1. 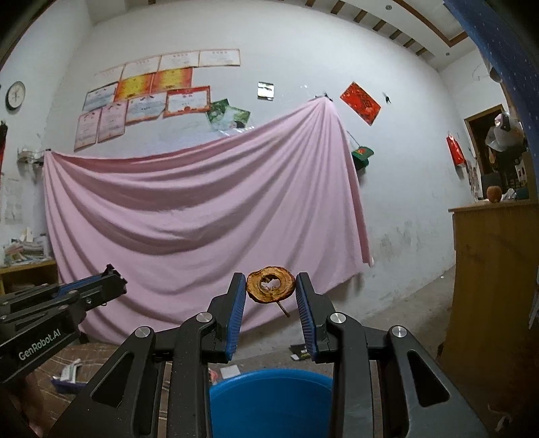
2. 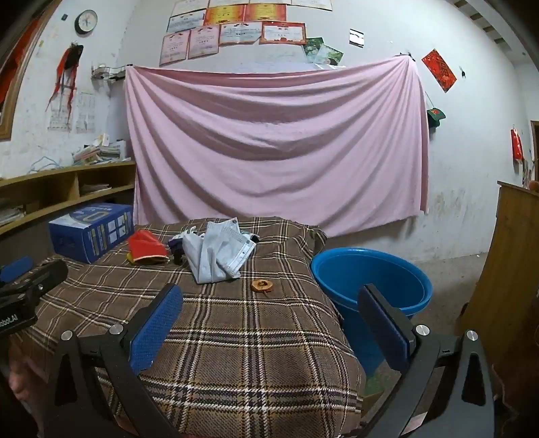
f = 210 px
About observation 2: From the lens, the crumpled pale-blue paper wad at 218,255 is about 10.3 in away.
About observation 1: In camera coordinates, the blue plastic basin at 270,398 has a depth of 12.4 in.
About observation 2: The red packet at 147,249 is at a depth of 11.7 in.
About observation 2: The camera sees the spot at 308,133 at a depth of 39.9 in.
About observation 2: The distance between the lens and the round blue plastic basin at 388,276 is 17.4 in.
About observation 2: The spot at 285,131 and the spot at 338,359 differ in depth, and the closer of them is the spot at 338,359.
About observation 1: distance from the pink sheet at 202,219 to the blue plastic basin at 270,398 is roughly 31.1 in
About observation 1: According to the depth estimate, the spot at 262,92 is 43.4 in from the camera.
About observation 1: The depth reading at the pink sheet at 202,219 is 36.9 in.
